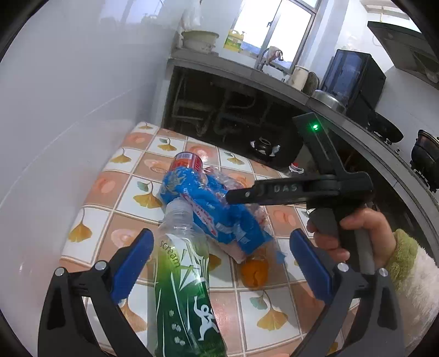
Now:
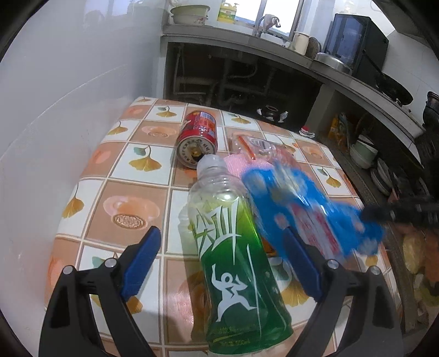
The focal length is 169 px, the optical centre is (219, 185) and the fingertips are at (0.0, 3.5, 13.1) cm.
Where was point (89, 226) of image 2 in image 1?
[98, 254]
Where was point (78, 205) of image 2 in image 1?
[86, 233]
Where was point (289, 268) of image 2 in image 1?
[268, 299]
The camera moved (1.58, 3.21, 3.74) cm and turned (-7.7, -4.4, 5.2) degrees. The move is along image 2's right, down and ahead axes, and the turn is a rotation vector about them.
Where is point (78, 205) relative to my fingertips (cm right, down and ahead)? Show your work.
In image 1: (86, 233)
Lens distortion: too large to triangulate
Depth ≈ 16.3 cm
Right of the camera ≈ -18.5 cm
Down from the camera ≈ 2.7 cm
Offset = (right, down, depth) − fingertips = (-18.5, 2.7, 16.3) − (0.0, 3.5, 13.1) = (-18.5, -0.8, 3.2) cm
Between the fingers? no
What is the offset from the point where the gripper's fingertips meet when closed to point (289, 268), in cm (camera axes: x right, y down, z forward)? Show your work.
In image 1: (268, 299)
Lens distortion: too large to triangulate
Depth ≈ 17.5 cm
Right of the camera ≈ 8.4 cm
Down from the camera ≈ 10.2 cm
Offset = (right, down, depth) − fingertips = (8.4, 10.2, 17.5) − (0.0, 3.5, 13.1) = (8.4, 6.7, 4.4) cm
Between the fingers? no
